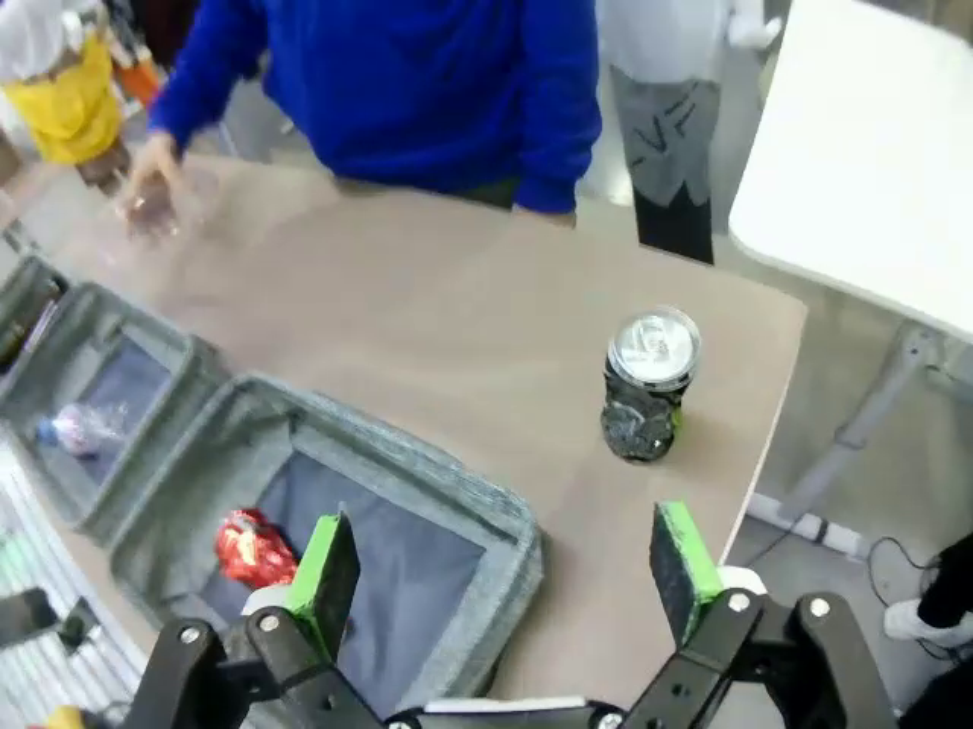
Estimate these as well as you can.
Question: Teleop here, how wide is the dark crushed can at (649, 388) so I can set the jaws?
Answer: 5.0cm, roughly.

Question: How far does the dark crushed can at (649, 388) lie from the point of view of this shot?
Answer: Depth: 31.2cm.

